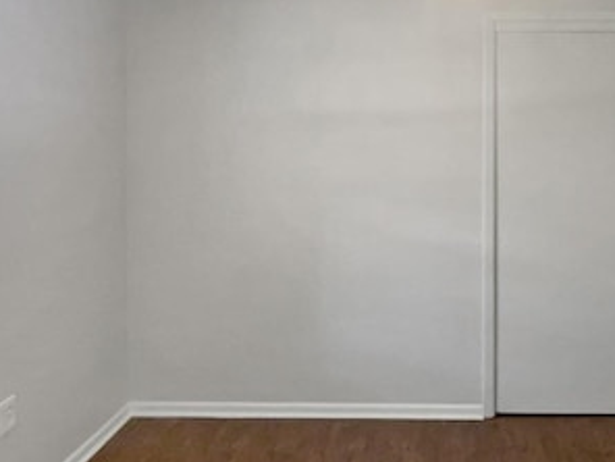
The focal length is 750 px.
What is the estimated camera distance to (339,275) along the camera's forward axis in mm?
3782

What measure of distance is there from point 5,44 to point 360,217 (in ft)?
5.54

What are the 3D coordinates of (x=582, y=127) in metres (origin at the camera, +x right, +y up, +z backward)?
(1.36, 0.51, -3.50)

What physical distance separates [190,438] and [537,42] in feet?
8.29

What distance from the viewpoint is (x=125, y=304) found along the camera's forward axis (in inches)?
156

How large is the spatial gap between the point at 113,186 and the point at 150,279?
1.67ft

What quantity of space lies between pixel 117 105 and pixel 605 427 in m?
2.83

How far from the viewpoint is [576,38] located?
348 cm

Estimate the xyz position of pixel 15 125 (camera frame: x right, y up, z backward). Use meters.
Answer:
(-1.03, 0.38, -2.94)

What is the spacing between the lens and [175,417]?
3960 millimetres

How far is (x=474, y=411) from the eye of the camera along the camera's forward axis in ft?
12.1

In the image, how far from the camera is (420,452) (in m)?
3.34

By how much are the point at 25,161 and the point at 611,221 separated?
8.47 ft

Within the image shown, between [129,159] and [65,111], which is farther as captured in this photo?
[129,159]

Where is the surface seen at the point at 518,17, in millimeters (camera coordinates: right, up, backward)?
(1030, 1044, -3509)

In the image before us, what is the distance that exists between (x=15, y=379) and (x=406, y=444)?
5.37 ft

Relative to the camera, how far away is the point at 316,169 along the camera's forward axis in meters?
3.76

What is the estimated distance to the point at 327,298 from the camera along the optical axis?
380cm

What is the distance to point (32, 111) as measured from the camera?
3046 mm
